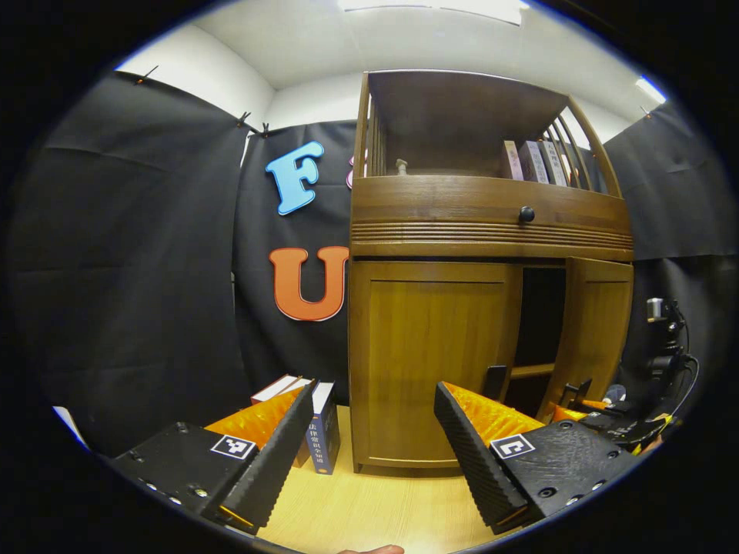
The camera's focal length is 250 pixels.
* **foreground pick, the black knob at column 526, row 214 vs the spot at pixel column 396, row 140:** the black knob at column 526, row 214
* **foreground pick, the spot at pixel column 318, row 269 vs the spot at pixel column 428, row 357:** the spot at pixel column 428, row 357
* **foreground pick, the spot at pixel column 292, row 403 vs the black handle at column 495, row 382:** the spot at pixel column 292, row 403
